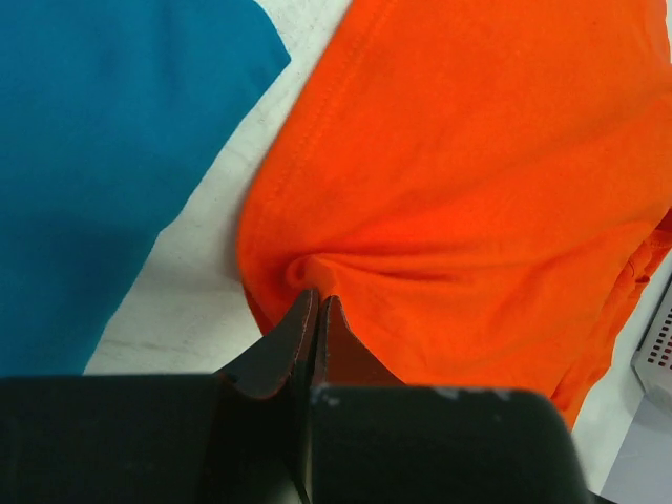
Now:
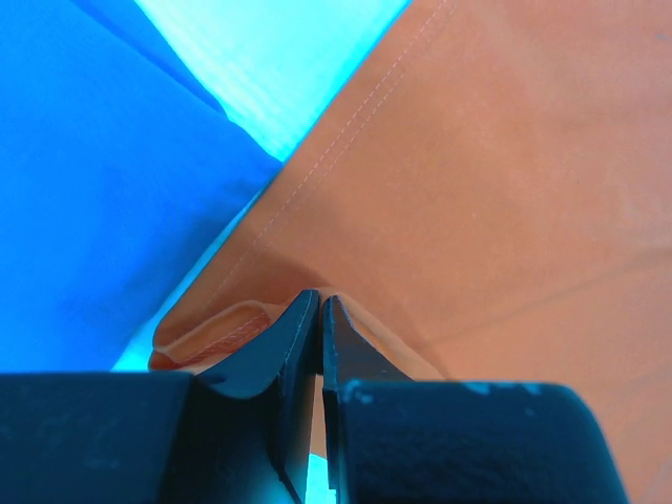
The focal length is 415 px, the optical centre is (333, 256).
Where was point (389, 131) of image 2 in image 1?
[372, 38]
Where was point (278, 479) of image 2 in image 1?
on the gripper
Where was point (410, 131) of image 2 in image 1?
[389, 40]
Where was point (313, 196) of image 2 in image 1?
[312, 99]
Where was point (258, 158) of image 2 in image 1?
[275, 44]
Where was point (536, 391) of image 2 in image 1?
on the gripper
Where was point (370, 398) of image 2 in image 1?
on the gripper
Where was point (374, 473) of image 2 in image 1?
on the gripper
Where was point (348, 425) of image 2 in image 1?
on the gripper
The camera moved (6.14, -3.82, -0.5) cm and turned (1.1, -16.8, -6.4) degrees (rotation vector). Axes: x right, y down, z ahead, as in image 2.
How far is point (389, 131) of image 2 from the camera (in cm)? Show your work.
Same point in image 1: (372, 38)
Lens distortion: small
Corrected for the turn = (372, 38) rotated by (-1.1, 16.8, 6.4) degrees = (527, 44)
Shift in x = 527 - 389 = 138 px
Pixels from centre = 527 - 333 = 194 px
Depth = (focal length × move right - pixels from centre × move ahead) / shift = (415 × 6.14 - 194 × (-0.5)) / 138 = (2548.1 - (-97)) / 138 = 2645.1 / 138 = 19.2 cm
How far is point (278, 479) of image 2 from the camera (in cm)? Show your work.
Same point in image 1: it moves with the camera, so can't triangulate
Estimated depth ≈ 6.9 cm
